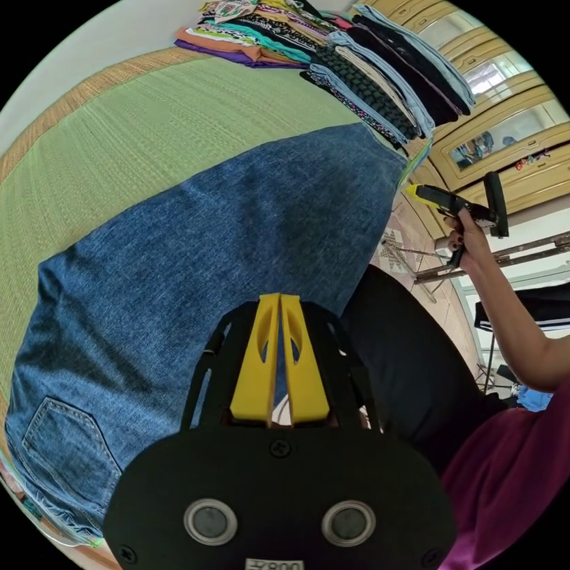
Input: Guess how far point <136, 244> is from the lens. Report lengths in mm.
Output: Approx. 255 mm
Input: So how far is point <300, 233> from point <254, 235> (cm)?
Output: Approx. 8.6 cm
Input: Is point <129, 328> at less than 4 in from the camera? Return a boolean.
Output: False
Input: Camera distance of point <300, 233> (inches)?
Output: Approx. 13.7 in
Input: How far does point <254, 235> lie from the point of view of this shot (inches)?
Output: Approx. 12.7 in
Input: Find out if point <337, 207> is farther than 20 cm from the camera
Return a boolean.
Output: True
